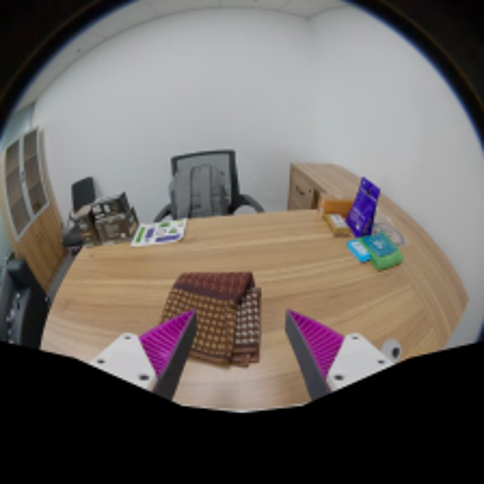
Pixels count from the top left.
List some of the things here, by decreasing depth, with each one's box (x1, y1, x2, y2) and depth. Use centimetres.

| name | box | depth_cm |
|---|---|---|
| wooden cabinet | [287, 164, 324, 210] | 120.3 |
| black office chair | [153, 149, 264, 223] | 112.2 |
| gray backpack | [169, 164, 227, 220] | 101.3 |
| small cardboard box | [318, 192, 354, 218] | 64.2 |
| small cardboard box | [324, 214, 352, 238] | 59.1 |
| purple pouch bag | [346, 177, 380, 238] | 55.3 |
| small cardboard box | [95, 207, 138, 244] | 54.3 |
| small cardboard box | [93, 192, 130, 220] | 50.7 |
| small cardboard box | [73, 205, 99, 244] | 49.9 |
| green packet | [359, 231, 404, 270] | 49.5 |
| blue packet | [348, 240, 369, 261] | 49.3 |
| blue packet | [363, 233, 398, 257] | 48.9 |
| brown patterned scarf | [162, 272, 261, 367] | 33.5 |

